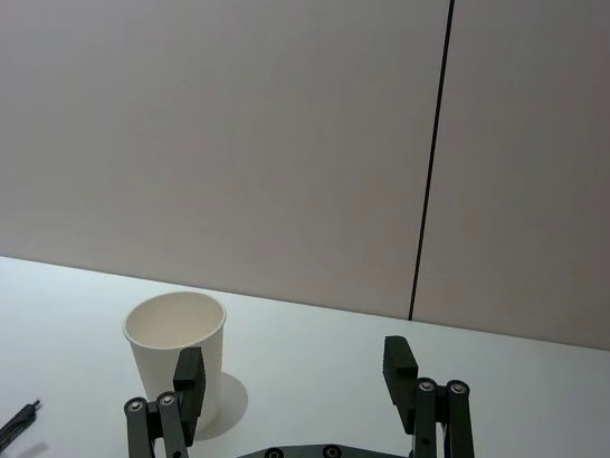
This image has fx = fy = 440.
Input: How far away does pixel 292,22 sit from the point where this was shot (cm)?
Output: 46.6 cm
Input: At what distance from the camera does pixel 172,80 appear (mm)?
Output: 523 mm
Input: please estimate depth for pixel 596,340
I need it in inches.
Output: 20.9 in
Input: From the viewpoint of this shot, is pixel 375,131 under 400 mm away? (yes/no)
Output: No
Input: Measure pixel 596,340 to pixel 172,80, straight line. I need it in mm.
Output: 591 mm
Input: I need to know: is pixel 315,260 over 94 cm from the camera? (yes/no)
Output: No
